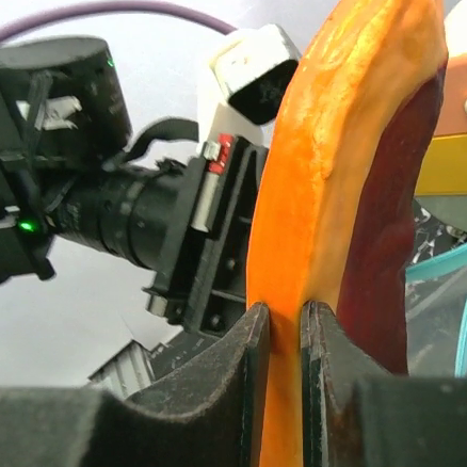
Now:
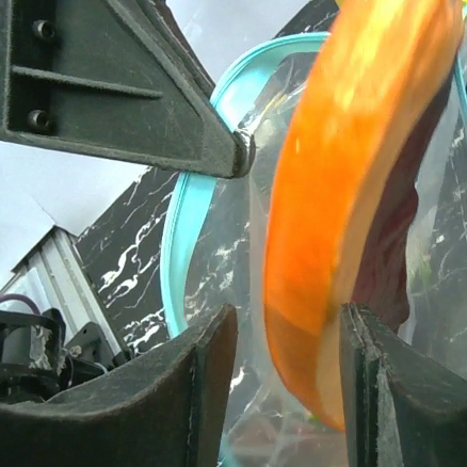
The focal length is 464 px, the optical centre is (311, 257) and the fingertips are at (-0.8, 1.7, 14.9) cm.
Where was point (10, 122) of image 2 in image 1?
[201, 325]
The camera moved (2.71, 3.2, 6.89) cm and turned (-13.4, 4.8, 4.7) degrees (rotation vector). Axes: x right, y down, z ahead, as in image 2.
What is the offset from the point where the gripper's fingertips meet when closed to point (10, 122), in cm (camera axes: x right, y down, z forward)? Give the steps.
In image 1: (201, 325)
Lens distortion: small
With the camera's turn undone = (201, 325) rotated by (13.4, -4.8, -4.7) degrees = (162, 227)
Parallax in x = 162 - 10 = 152 px
Pixels from centre = 162 - 311 = -149 px
Depth = (focal length * move right - pixels from centre * move ahead) / parallax = (464 * 2.71 - (-149) * 6.89) / 152 = (1257.44 - (-1026.61)) / 152 = 2284.05 / 152 = 15.0 cm
Right of the camera: about -9.9 cm
Down from the camera: about -4.5 cm
Offset = (right, down, depth) - fingertips = (-9.9, -4.5, 15.0) - (-0.8, 1.7, 14.9) = (-9.1, -6.2, 0.1) cm
If I closed now, would that point be between the fingertips? no
